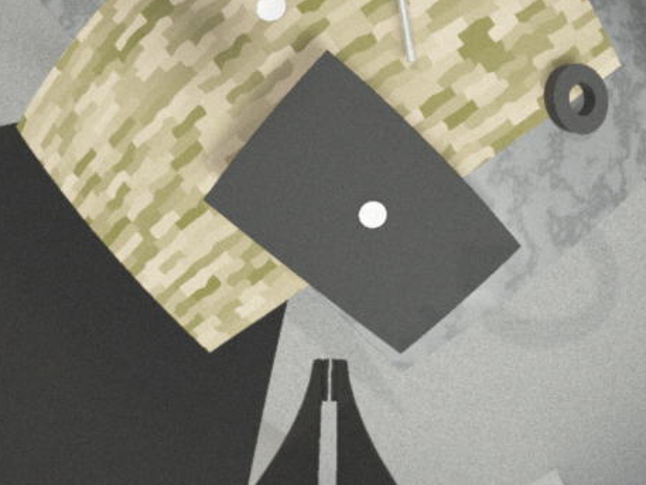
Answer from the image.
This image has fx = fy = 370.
Operator: Roughly how far is the coin at x=372, y=214 from the box at x=325, y=193 in the actual scene? Report lengths in meters. Just the number.
Robot: 0.038
Operator: Depth to the spot at pixel x=345, y=351, please. Report lengths in meters. Just the number.
Robot: 1.411
Operator: Looking at this photo, what's the depth of the spot at pixel x=338, y=96? Report lengths in meters. Just the number.
Robot: 0.245
Operator: how far away is the box at x=325, y=193 from the camera in this shot
Report lengths in meters. Just the number.
Robot: 0.271
Operator: distance from camera to the coin at x=372, y=214? Report lengths in meters. Just the number.
Robot: 0.274
